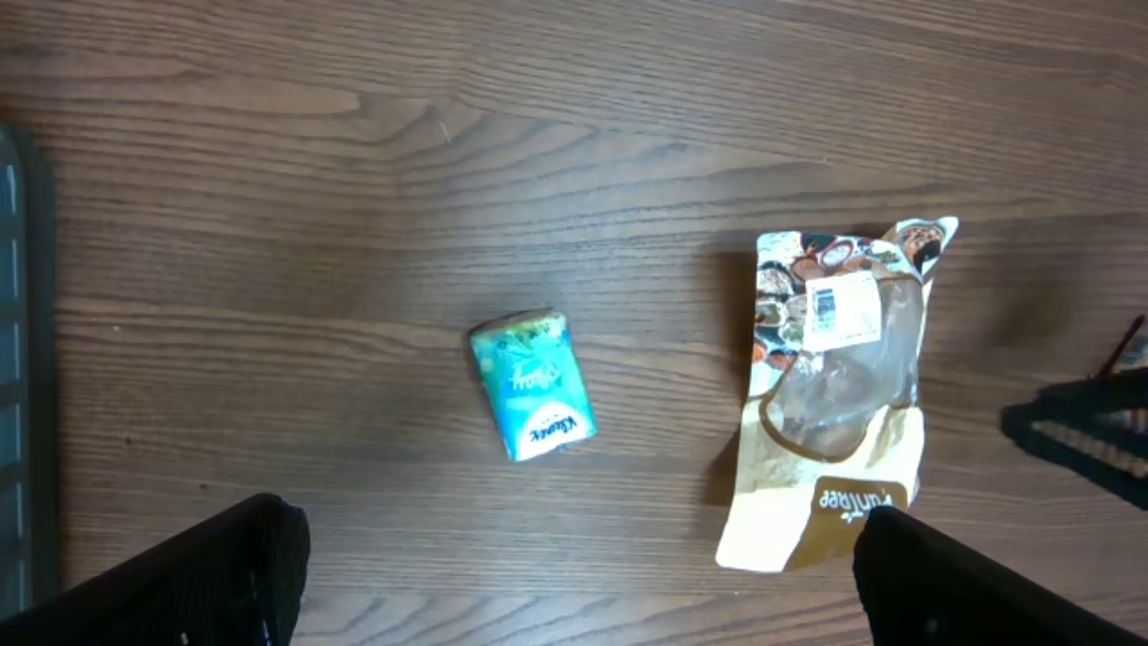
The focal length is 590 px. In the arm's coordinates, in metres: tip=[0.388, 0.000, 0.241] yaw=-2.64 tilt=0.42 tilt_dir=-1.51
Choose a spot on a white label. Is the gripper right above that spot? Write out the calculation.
White label: at (843, 314)
Spot straight below the gripper: (497, 358)
Offset right in the image ≈ 0.183 m
Offset up in the image ≈ 0.024 m
Image right, in the arm's axes = (cos(yaw), sin(yaw)) = (cos(-2.64), sin(-2.64)) = (-0.877, -0.481)
Image up, in the arm's axes = (-sin(yaw), cos(yaw)) = (0.481, -0.877)
Move = offset right × image right + offset up × image up = 0.183 × (-0.877, -0.481) + 0.024 × (0.481, -0.877) = (-0.149, -0.109) m
Target = tip + move = (0.388, 0.000) + (-0.149, -0.109) = (0.239, -0.109) m
Length of the move = √((-0.149)² + (-0.109)²) = 0.185 m
Lined up (within 0.02 m)? 0.185 ≥ 0.02, so no
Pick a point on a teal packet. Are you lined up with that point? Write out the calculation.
Teal packet: at (524, 352)
Spot straight below the gripper: (497, 358)
Offset right in the image ≈ 0.014 m
Offset up in the image ≈ 0.003 m
Image right, in the arm's axes = (cos(yaw), sin(yaw)) = (cos(-2.64), sin(-2.64)) = (-0.877, -0.481)
Image up, in the arm's axes = (-sin(yaw), cos(yaw)) = (0.481, -0.877)
Move = offset right × image right + offset up × image up = 0.014 × (-0.877, -0.481) + 0.003 × (0.481, -0.877) = (-0.011, -0.009) m
Target = tip + move = (0.388, 0.000) + (-0.011, -0.009) = (0.377, -0.009) m
Length of the move = √((-0.011)² + (-0.009)²) = 0.014 m
Lined up (within 0.02 m)? 0.014 < 0.02, so yes
